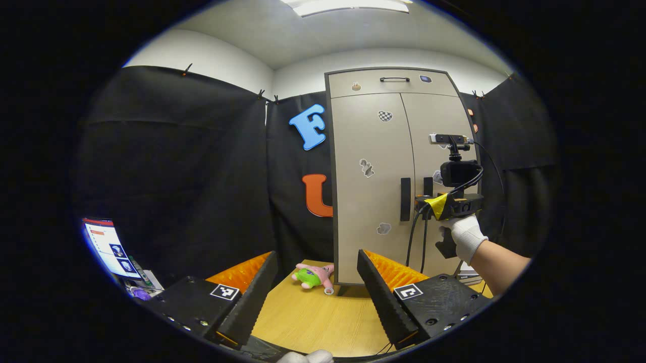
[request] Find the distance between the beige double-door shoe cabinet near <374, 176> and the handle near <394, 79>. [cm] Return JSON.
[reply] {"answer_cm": 41.9}
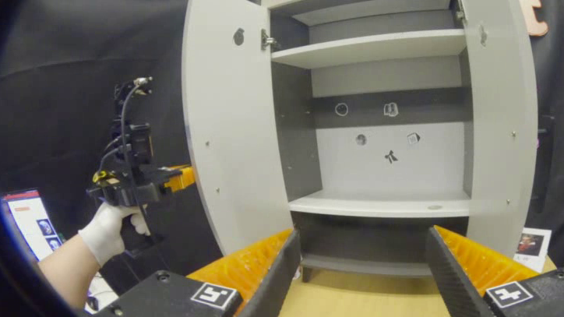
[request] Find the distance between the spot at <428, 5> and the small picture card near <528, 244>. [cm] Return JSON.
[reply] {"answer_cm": 91.9}
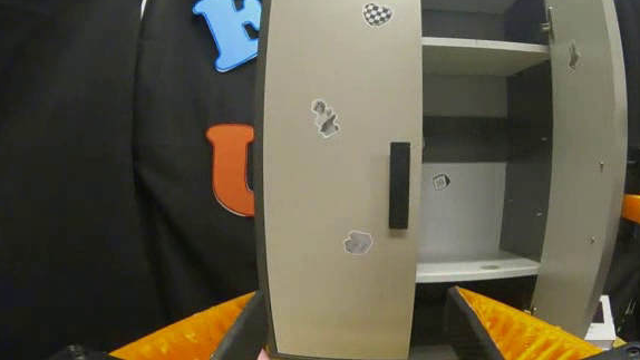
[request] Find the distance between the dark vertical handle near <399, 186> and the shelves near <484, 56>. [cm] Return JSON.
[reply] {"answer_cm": 30.5}
